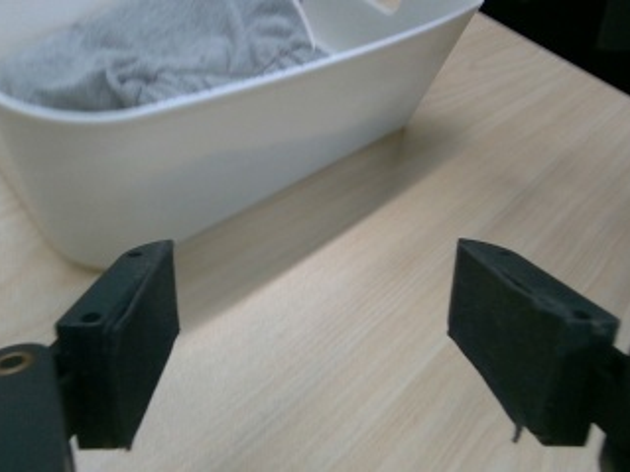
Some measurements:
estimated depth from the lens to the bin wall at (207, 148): 159 mm
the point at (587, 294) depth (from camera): 266 mm
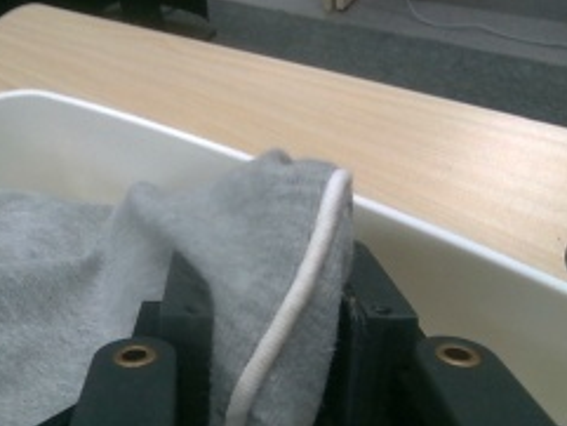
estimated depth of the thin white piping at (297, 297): 79 mm
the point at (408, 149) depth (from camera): 317 mm
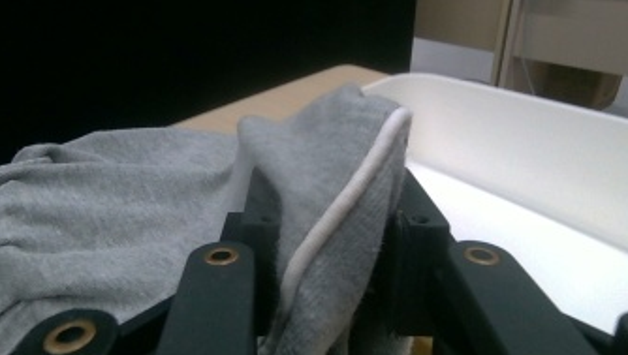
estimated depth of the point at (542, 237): 334 mm
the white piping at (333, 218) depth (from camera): 80 mm
